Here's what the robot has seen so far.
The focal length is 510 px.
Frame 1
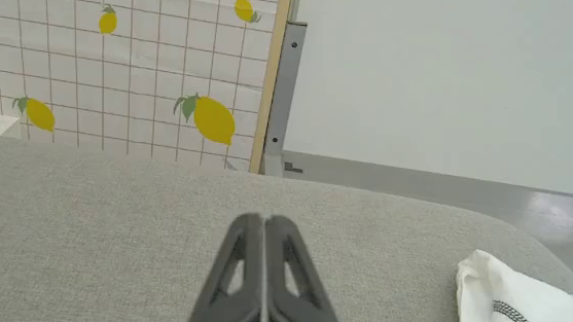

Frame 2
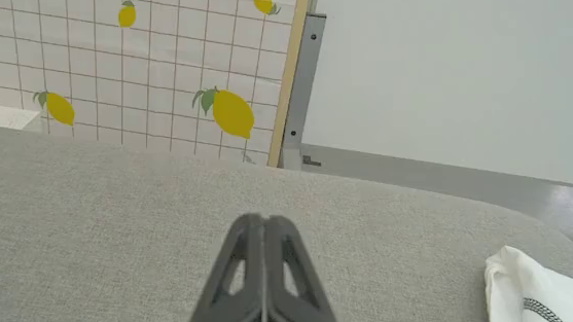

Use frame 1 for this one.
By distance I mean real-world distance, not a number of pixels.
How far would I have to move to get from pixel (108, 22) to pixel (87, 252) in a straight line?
67.1 cm
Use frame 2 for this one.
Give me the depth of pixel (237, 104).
96.2 cm
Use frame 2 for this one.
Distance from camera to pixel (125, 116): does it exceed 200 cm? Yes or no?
no
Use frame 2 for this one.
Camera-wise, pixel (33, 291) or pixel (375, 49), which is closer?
pixel (33, 291)
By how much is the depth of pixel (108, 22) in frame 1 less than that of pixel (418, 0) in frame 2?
15.3 cm
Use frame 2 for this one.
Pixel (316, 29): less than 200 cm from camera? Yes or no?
yes
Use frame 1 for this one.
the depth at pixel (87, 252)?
31.4 cm
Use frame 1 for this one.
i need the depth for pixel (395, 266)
38.1 cm
